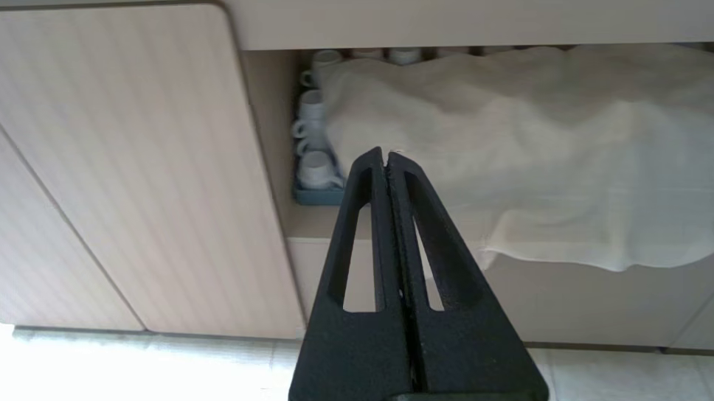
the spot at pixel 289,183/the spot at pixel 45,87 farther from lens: The spot at pixel 289,183
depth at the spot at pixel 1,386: 116.9 centimeters
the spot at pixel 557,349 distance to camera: 114.0 centimeters
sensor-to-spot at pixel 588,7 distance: 55.0 centimeters
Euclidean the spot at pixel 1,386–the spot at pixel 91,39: 102.6 centimeters
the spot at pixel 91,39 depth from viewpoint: 60.6 centimeters
